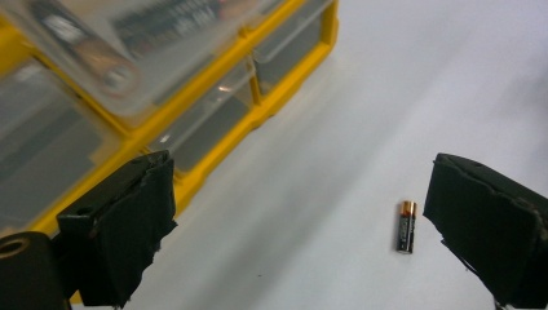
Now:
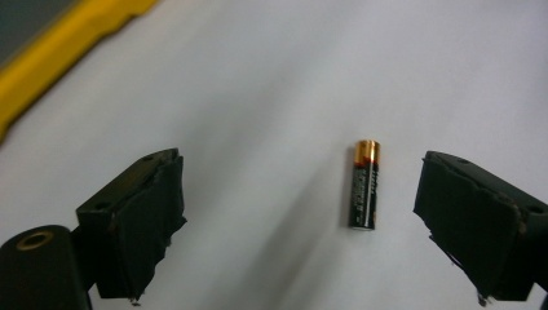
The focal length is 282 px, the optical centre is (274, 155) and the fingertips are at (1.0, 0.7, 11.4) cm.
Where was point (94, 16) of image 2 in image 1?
[254, 120]
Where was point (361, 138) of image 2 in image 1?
[405, 199]
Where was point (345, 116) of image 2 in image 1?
[395, 185]
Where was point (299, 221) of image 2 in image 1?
[365, 245]
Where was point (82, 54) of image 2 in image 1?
[239, 138]
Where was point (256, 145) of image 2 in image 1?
[340, 198]
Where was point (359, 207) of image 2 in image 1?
[403, 239]
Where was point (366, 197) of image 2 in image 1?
[407, 234]
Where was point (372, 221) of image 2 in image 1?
[411, 248]
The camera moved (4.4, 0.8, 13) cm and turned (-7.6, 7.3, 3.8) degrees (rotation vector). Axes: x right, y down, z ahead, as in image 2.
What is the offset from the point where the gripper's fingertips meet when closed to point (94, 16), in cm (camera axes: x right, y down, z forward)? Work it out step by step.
In image 1: (254, 120)
Lens distortion: small
Without the rotation = (254, 120) rotated by (7.6, -7.3, -3.8) degrees = (213, 83)
Shift in x = 213 - 94 = 119 px
Pixels from centre = 213 - 274 = -61 px
Depth = (focal length * move right - pixels from centre * move ahead) / shift = (282 * 4.4 - (-61) * 13) / 119 = (1240.8 - (-793)) / 119 = 2033.8 / 119 = 17.1 cm
Right of the camera: about -11.0 cm
Down from the camera: about -8.6 cm
Offset = (right, down, depth) - fingertips = (-11.0, -8.6, 17.1) - (1.0, 0.7, 11.4) = (-12.0, -9.3, 5.7) cm
Between the fingers? no
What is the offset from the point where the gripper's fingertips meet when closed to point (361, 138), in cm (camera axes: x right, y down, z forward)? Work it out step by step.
In image 1: (405, 199)
Lens distortion: small, but there's too little parallax to triangulate reliably
Depth by eye: about 17.1 cm
Right of the camera = (x - centre x) * depth / focal length = (361 - 274) * 17.1 / 282 = 5.3 cm
Down from the camera = (y - centre y) * depth / focal length = (138 - 155) * 17.1 / 282 = -1.0 cm
Offset = (right, down, depth) - fingertips = (5.3, -1.0, 17.1) - (1.0, 0.7, 11.4) = (4.3, -1.7, 5.7) cm
Between the fingers? no
